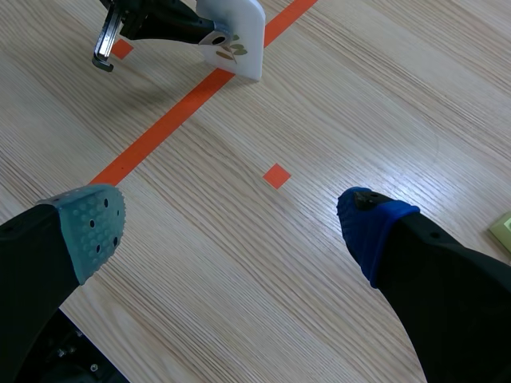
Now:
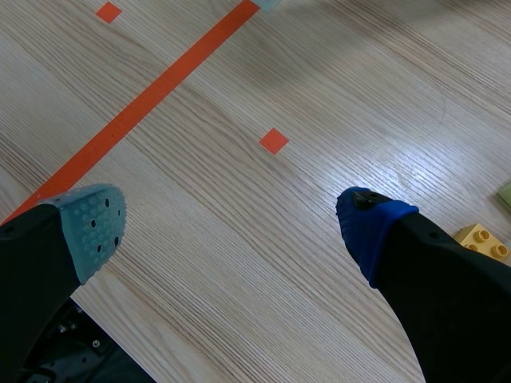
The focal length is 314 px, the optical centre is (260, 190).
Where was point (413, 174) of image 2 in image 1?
hidden
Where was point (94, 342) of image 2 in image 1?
[92, 366]
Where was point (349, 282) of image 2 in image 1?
[348, 315]
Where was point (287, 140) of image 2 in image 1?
[290, 175]
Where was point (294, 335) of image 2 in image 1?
[294, 367]
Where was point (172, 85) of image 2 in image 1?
[180, 120]
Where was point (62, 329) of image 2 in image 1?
[61, 354]
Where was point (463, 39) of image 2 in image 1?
[455, 81]
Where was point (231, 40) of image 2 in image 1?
[237, 77]
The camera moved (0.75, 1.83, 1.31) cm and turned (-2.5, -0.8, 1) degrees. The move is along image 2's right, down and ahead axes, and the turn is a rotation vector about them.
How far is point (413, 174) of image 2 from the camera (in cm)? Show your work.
Match in image 1: hidden, so can't triangulate
Estimated depth ≈ 28.6 cm
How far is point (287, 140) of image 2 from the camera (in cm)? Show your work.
Match in image 1: (290, 175)
Lens distortion: small
Without the rotation = (290, 175) rotated by (2.5, 0.8, -1) degrees = (294, 161)
Parallax in y = 161 - 140 = 21 px
Pixels from centre = 161 - 190 = -29 px
Depth = (focal length × move down - pixels from centre × move ahead) / parallax = (314 × 1.83 - (-29) × 1.31) / 21 = (574.62 - (-37.99)) / 21 = 612.61 / 21 = 29.2 cm
